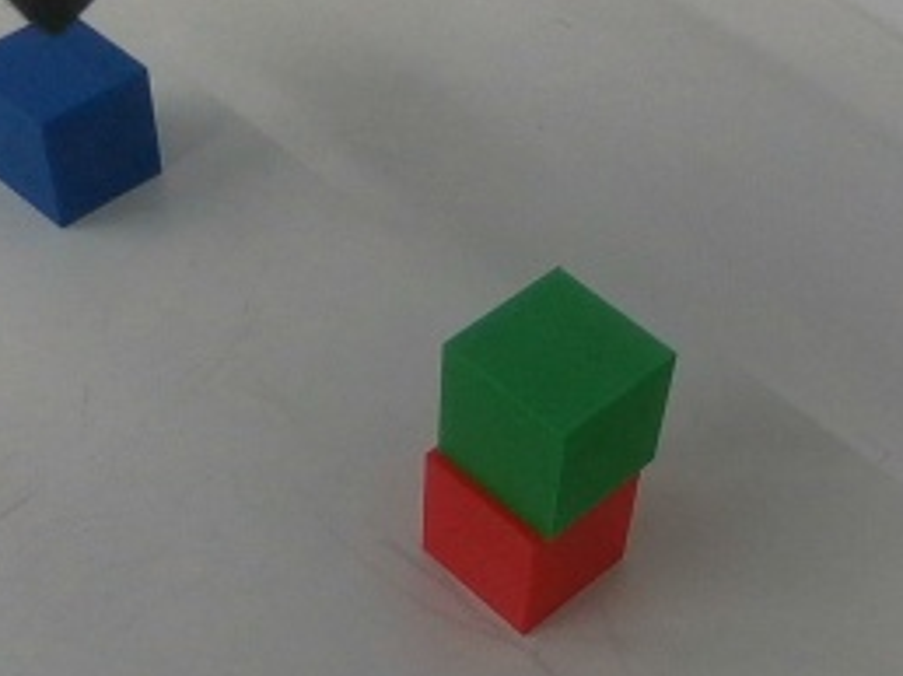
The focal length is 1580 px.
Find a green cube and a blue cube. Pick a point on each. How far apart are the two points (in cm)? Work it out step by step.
Green cube: at (554, 366), depth ≈ 45.6 cm
Blue cube: at (57, 85), depth ≈ 58.0 cm
Difference across the image ≈ 21.4 cm
Depth difference = 58.0 - 45.6 = 12.4 cm
Distance = √(difference across the image² + depth difference²) = √(21.4² + 12.4²) = 24.7 cm
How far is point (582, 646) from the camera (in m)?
0.52
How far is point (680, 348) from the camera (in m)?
0.61
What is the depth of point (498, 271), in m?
0.62
